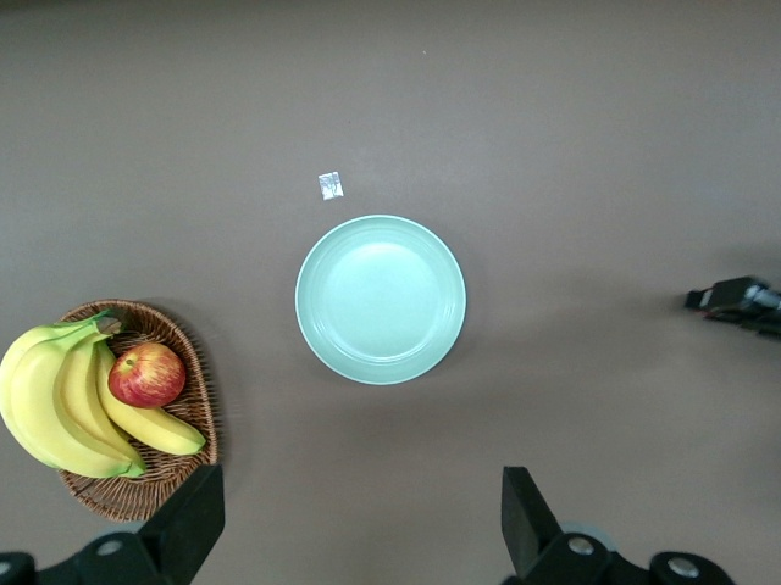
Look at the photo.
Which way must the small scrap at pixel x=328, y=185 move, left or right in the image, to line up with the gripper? Right.
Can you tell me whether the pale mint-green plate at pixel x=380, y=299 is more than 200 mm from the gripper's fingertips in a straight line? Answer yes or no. Yes.
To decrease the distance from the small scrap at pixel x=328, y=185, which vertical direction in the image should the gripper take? Up.
